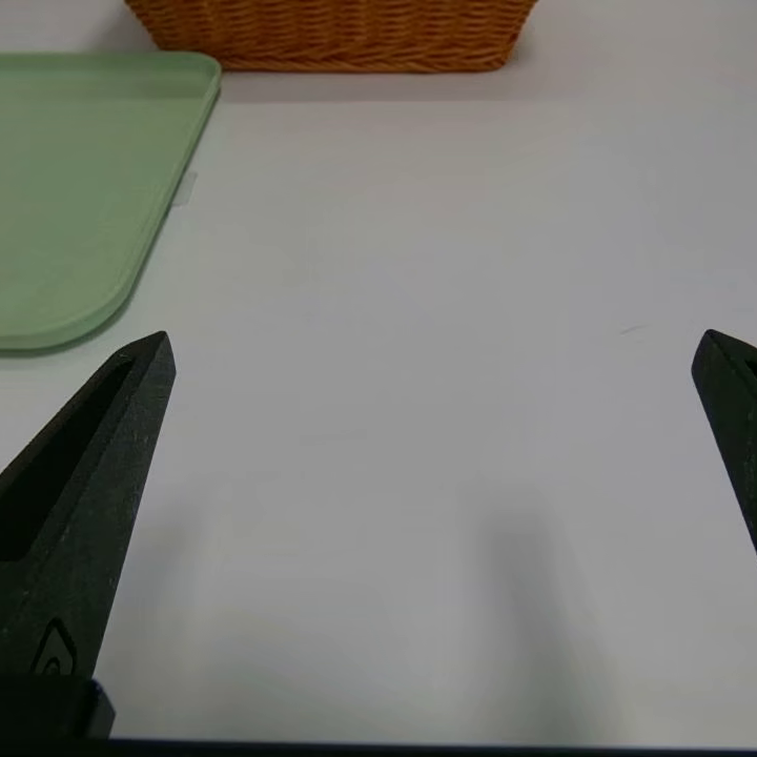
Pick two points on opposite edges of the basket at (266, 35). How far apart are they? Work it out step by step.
Actual span ≈ 22.6 cm
Edge pixels: (152, 36), (517, 36)
Span in pixels = 517 − 152 = 365 px
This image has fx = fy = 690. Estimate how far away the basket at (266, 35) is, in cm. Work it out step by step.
Depth = focal length × actual span / span in pixels = 690 × 22.6 / 365 = 42.7 cm
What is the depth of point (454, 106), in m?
0.41
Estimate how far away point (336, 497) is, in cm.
21.0
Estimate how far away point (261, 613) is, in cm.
18.4
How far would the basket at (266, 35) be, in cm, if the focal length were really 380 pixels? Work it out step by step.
Depth = focal length × actual span / span in pixels = 380 × 22.6 / 365 = 23.5 cm
